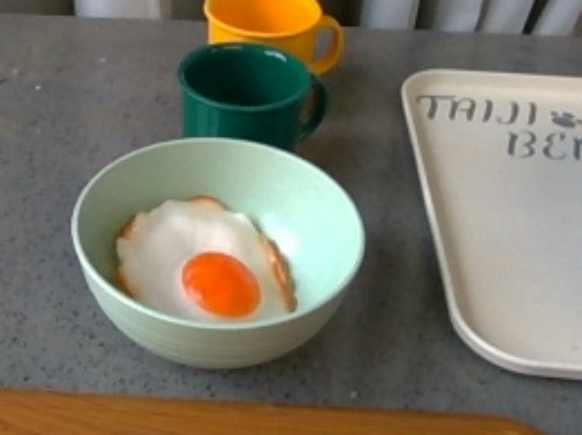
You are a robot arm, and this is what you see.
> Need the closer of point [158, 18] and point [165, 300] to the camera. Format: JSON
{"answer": "point [165, 300]"}
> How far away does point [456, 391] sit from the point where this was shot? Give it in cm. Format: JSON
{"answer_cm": 40.7}
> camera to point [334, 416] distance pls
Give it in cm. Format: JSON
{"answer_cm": 37.4}
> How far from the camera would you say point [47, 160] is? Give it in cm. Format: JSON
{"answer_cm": 51.0}
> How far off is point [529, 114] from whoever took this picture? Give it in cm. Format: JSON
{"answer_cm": 60.1}
